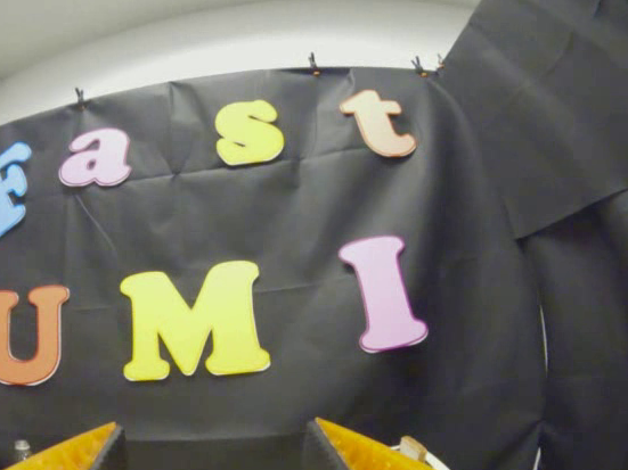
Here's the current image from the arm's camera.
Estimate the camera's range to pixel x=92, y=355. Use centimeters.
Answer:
73.1 centimeters
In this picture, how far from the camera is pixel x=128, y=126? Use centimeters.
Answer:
104.6 centimeters
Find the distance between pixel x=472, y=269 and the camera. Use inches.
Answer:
36.6 inches
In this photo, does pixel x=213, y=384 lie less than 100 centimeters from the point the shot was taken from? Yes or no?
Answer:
yes
